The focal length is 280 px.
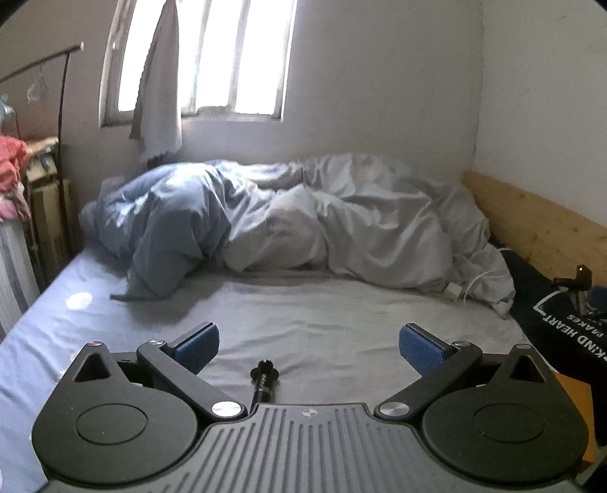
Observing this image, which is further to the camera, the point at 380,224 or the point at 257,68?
the point at 257,68

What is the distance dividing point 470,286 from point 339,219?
0.497 m

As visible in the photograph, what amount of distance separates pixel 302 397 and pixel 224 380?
147 mm

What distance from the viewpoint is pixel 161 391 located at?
6.1cm

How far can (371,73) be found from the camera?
1.087 m

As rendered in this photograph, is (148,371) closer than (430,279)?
Yes

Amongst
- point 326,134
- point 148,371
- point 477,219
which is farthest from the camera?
point 326,134

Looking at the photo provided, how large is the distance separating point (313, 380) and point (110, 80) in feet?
4.896

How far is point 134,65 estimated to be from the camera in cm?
88.5

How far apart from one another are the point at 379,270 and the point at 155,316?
647mm

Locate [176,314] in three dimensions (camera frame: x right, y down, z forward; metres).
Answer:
(-0.330, 0.132, 0.623)

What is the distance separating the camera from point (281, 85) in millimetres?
1097

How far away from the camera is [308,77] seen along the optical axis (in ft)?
3.479

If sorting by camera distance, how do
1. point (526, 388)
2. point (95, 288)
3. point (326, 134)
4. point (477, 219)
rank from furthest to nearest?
point (326, 134) → point (477, 219) → point (95, 288) → point (526, 388)

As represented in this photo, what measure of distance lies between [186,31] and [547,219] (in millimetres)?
1746

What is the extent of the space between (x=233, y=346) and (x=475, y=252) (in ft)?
2.927

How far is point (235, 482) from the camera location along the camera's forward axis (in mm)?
37

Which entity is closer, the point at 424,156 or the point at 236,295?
the point at 236,295

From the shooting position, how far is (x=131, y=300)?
62.8cm

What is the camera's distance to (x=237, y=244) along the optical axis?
792mm

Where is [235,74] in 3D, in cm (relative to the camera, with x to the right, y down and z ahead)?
(-35.4, -85.0, 106.4)

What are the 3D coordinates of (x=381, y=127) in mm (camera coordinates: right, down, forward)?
(321, -623, 1204)

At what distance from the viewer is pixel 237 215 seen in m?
0.841
